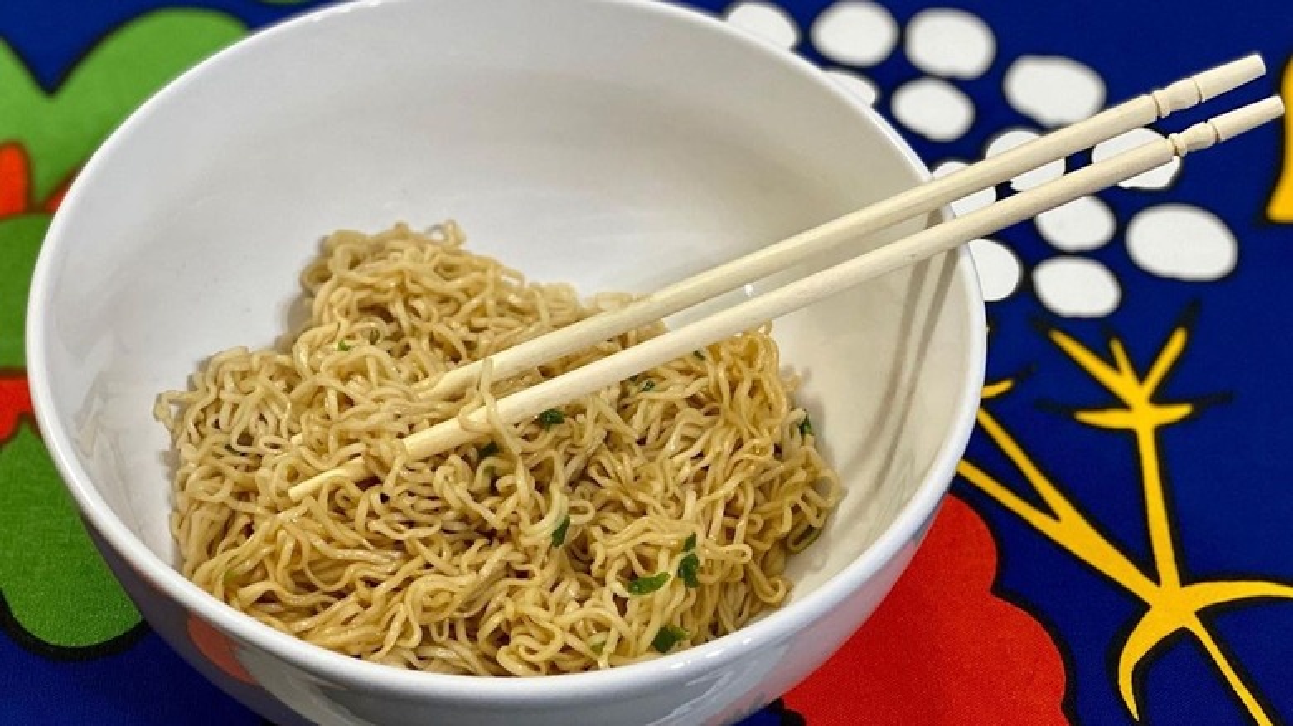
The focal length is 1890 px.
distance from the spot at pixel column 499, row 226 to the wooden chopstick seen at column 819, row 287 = 10.6 centimeters
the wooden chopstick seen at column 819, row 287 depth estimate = 36.6 centimeters
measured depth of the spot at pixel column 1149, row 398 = 43.3 centimeters
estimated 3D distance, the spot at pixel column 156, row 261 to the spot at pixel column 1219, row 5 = 30.5 centimeters
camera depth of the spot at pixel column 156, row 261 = 39.3 centimeters
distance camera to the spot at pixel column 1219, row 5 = 52.8 centimeters
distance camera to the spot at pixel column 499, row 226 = 44.6 centimeters
